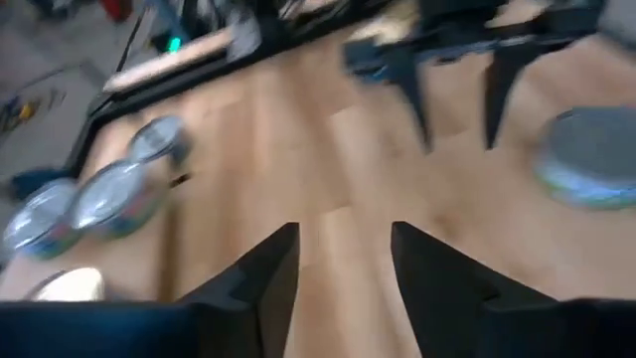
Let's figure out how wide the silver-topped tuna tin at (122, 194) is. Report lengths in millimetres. I'd put it at 85 mm.
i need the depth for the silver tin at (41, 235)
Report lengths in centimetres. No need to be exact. Somewhere near 33 cm.
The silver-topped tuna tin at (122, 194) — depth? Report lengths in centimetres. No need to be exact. I'd estimate 32 cm.
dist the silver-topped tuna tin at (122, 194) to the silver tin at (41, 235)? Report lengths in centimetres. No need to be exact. Close to 10 cm.
